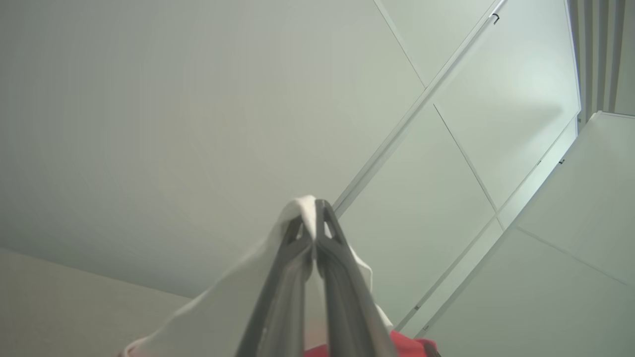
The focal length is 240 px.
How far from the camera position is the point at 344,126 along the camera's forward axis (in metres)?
0.796

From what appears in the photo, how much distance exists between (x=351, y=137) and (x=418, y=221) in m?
0.585

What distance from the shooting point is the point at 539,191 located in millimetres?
1314

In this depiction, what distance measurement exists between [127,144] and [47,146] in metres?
0.152

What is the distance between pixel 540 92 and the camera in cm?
110.4

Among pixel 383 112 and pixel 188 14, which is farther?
pixel 383 112

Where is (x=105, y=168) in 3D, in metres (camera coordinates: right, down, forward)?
(-0.502, -0.049, 0.565)

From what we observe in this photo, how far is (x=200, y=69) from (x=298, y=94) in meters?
0.255

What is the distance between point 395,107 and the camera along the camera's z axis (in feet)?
2.770

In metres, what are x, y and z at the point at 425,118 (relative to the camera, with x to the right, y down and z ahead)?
(0.407, -0.266, 0.909)

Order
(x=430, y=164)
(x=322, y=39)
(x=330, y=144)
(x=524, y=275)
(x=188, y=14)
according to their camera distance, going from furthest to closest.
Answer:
(x=524, y=275)
(x=430, y=164)
(x=330, y=144)
(x=322, y=39)
(x=188, y=14)

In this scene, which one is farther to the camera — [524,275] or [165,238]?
[524,275]

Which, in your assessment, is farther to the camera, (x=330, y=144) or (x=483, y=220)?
(x=483, y=220)

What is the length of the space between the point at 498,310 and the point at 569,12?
141.0 cm

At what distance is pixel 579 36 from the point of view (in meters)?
1.022

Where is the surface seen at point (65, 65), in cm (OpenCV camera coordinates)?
(-50.8, -25.2, 46.3)

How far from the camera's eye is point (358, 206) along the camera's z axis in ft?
3.152

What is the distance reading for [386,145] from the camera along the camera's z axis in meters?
0.891

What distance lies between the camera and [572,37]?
1.045 metres

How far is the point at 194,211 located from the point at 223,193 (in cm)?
9.6

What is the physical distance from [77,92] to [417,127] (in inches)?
38.44

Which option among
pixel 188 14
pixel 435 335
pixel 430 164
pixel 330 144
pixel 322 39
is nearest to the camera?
pixel 188 14

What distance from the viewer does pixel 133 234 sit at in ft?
2.125
